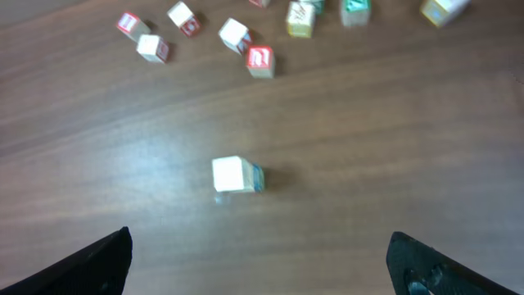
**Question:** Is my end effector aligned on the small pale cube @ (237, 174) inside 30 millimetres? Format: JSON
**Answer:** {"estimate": false}

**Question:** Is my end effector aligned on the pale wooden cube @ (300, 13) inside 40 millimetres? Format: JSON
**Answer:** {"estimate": false}

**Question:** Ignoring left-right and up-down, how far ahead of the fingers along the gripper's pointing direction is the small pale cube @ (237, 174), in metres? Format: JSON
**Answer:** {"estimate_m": 0.161}

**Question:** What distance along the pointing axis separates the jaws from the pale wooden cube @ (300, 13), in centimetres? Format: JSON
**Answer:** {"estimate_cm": 32.3}

